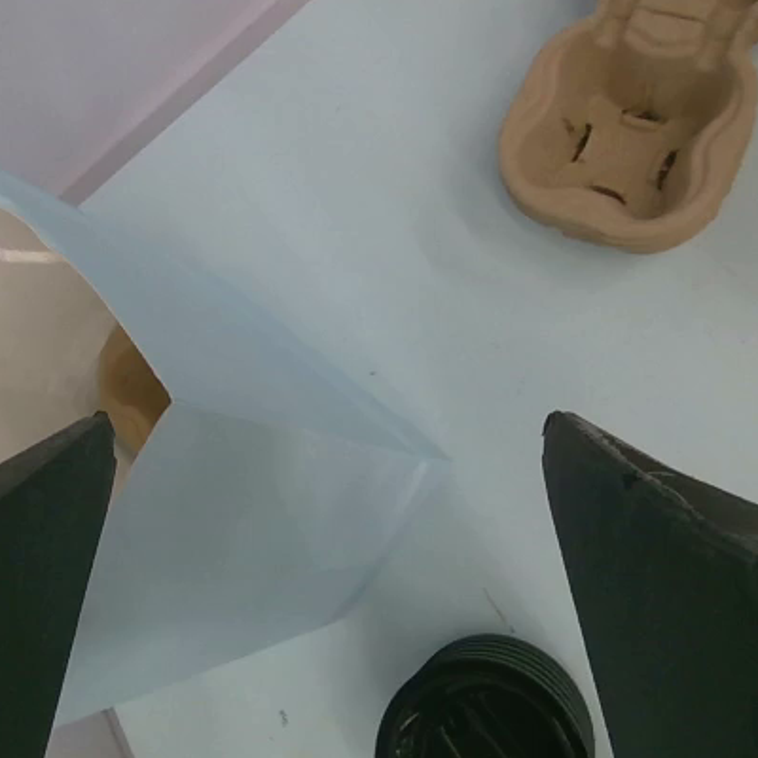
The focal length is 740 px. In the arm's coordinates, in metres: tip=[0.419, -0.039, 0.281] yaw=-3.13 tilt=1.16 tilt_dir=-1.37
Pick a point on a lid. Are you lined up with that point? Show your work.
Lid: at (489, 721)
Spot straight below the gripper: (541, 484)
Gap right in the image: about -0.018 m
Gap up in the image: about -0.102 m
Image right, in the arm's axes = (cos(yaw), sin(yaw)) = (cos(-3.13), sin(-3.13)) = (-1.000, -0.012)
Image up, in the arm's axes = (-sin(yaw), cos(yaw)) = (0.012, -1.000)
Move = gap right * image right + gap up * image up = -0.018 * (-1.000, -0.012) + (-0.102) * (0.012, -1.000) = (0.017, 0.102) m
New position = tip + move = (0.419, -0.039) + (0.017, 0.102) = (0.436, 0.063) m
Distance to move = sqrt(0.017^2 + 0.102^2) = 0.103 m
Lined up (within 0.02 m)? 0.103 >= 0.02, so no
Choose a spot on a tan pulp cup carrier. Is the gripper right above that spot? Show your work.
Tan pulp cup carrier: at (628, 124)
Spot straight below the gripper: (541, 484)
Gap right in the image: about 0.062 m
Gap up in the image: about 0.179 m
Image right, in the arm's axes = (cos(yaw), sin(yaw)) = (cos(-3.13), sin(-3.13)) = (-1.000, -0.012)
Image up, in the arm's axes = (-sin(yaw), cos(yaw)) = (0.012, -1.000)
Move = gap right * image right + gap up * image up = 0.062 * (-1.000, -0.012) + 0.179 * (0.012, -1.000) = (-0.060, -0.180) m
New position = tip + move = (0.419, -0.039) + (-0.060, -0.180) = (0.359, -0.219) m
Distance to move = sqrt((-0.060)^2 + (-0.180)^2) = 0.190 m
Lined up (within 0.02 m)? 0.190 >= 0.02, so no
